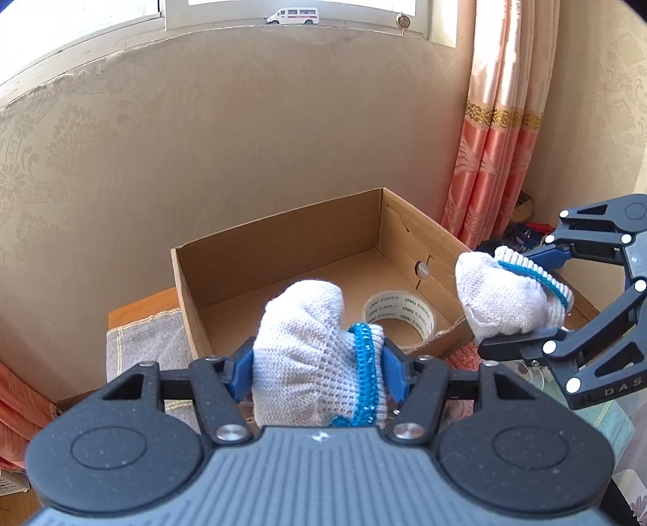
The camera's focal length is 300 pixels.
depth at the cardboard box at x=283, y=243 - 378 mm
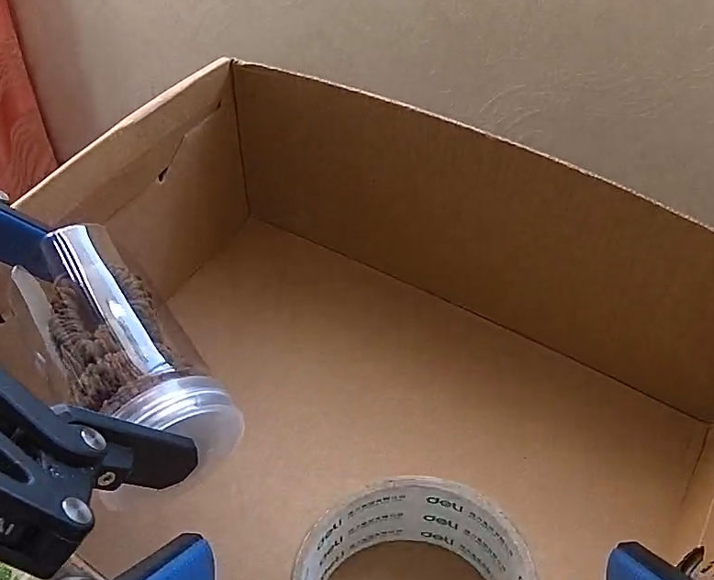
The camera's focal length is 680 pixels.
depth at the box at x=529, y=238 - 295 mm
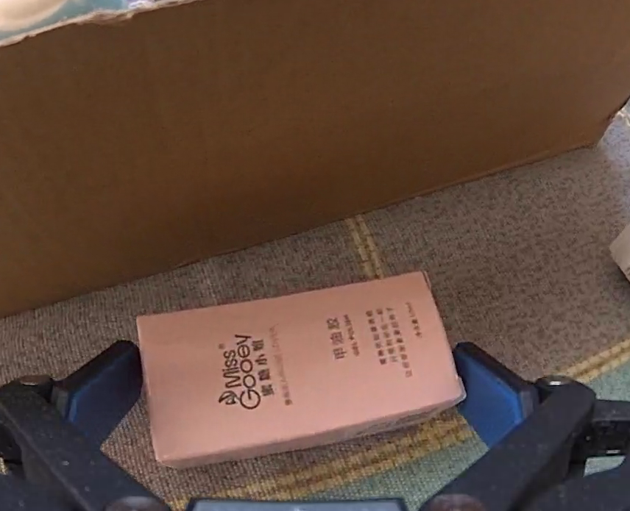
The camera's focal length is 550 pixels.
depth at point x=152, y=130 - 106 mm
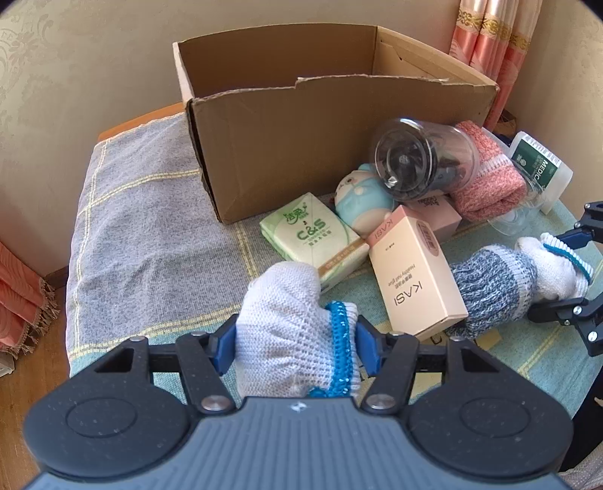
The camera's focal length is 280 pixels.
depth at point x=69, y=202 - 569 mm
